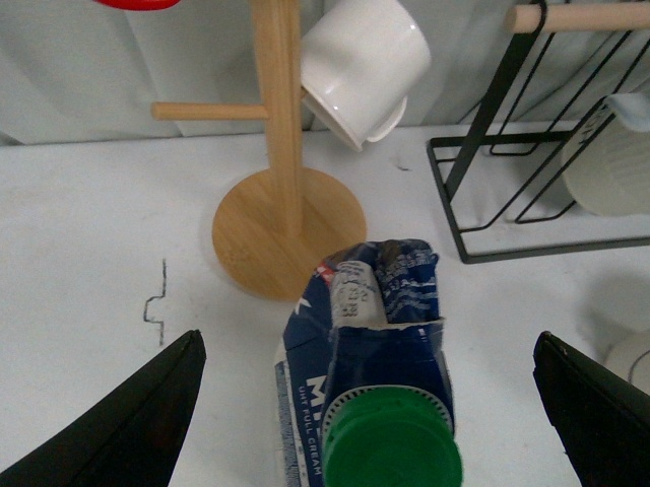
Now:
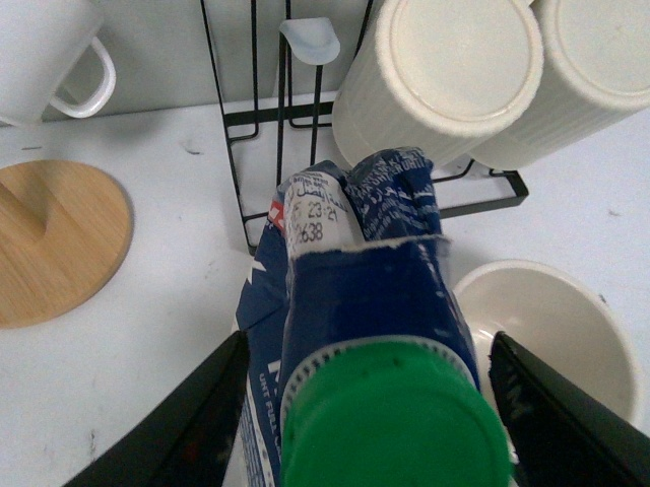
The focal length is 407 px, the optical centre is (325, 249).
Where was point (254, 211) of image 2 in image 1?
[465, 225]
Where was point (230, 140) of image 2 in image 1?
[437, 160]
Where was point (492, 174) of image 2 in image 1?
out of view
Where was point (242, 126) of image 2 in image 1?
[443, 149]
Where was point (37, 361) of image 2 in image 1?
hidden
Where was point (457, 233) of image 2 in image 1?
[635, 259]
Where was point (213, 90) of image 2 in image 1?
[422, 116]
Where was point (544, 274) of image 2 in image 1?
out of view
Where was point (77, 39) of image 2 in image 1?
[408, 88]
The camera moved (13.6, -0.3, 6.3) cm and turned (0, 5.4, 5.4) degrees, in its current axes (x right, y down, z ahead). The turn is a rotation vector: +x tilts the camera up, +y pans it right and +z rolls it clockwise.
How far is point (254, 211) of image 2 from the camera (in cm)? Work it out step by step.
Match in image 1: (465, 225)
Lens distortion: small
Corrected for the turn = (465, 225) rotated by (0, -5.4, -5.4) degrees = (421, 215)
Disparity in x = 421 − 254 = 167 px
Pixels from centre = 421 − 325 = 96 px
Depth = (focal length × move right − pixels from centre × move ahead) ÷ disparity = (407 × 13.6 − 96 × 6.3) ÷ 167 = (5535.2 − 604.8) ÷ 167 = 4930.4 ÷ 167 = 29.5 cm
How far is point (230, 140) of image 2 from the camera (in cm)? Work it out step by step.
Match in image 1: (437, 160)
Lens distortion: small
Corrected for the turn = (437, 160) rotated by (0, -5.4, -5.4) degrees = (388, 154)
Disparity in x = 388 − 230 = 158 px
Pixels from centre = 388 − 325 = 63 px
Depth = (focal length × move right − pixels from centre × move ahead) ÷ disparity = (407 × 13.6 − 63 × 6.3) ÷ 158 = (5535.2 − 396.9) ÷ 158 = 5138.3 ÷ 158 = 32.5 cm
